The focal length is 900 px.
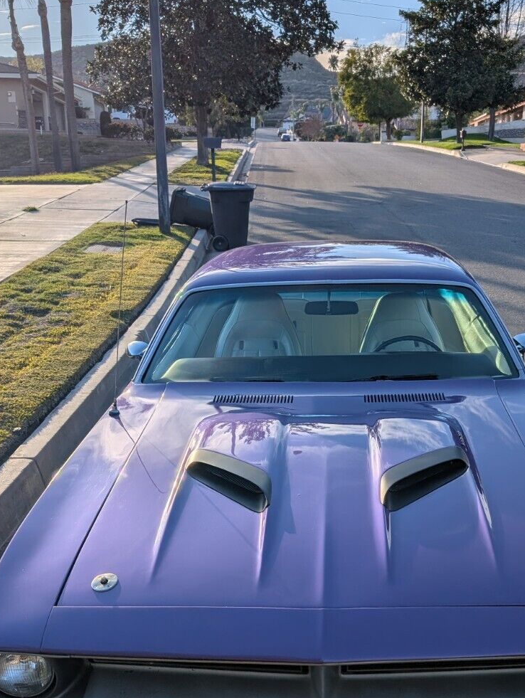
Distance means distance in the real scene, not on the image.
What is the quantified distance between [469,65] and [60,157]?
22852mm

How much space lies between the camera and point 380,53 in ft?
256

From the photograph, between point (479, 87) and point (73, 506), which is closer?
point (73, 506)

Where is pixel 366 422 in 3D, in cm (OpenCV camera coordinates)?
(39, 28, 340)

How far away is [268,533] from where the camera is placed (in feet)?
8.73

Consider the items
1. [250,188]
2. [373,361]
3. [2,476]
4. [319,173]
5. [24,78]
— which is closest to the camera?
[373,361]

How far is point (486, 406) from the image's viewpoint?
11.7 ft

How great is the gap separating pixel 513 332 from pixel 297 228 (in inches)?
305

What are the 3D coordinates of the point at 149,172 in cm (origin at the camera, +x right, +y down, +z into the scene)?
(-317, -496, 2638)

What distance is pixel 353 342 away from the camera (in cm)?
436

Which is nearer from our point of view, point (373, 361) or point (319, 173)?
point (373, 361)

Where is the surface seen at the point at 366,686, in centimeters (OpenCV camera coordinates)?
(28, 91, 234)

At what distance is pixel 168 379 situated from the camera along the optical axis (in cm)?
402

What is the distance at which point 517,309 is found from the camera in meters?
9.35

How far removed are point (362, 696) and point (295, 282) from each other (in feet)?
7.51

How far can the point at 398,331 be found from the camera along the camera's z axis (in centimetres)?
411

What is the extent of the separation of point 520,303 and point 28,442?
598 centimetres

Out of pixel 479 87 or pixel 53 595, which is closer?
pixel 53 595

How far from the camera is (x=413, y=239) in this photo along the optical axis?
1437 cm

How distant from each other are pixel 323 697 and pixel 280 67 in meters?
27.4

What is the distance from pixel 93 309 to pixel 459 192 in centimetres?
1505

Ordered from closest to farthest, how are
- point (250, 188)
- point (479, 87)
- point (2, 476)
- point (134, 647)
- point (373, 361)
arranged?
point (134, 647) < point (373, 361) < point (2, 476) < point (250, 188) < point (479, 87)

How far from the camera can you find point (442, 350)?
4076 millimetres
